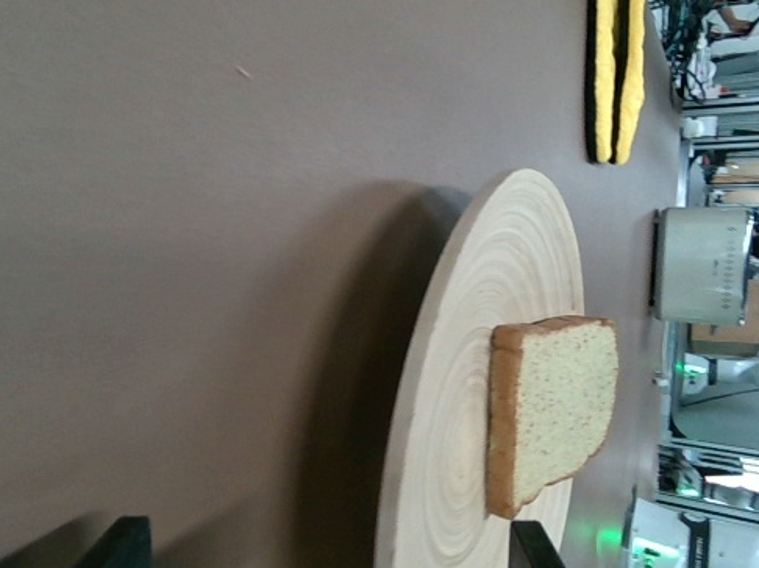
> how much do i slide the jaws over and up or down so they're lined up on the bread at [555, 367]
0.125m right, 0.004m up.
> How far must the jaws travel forward to reach the level of the bread at [555, 367]?
Approx. 0.213m.
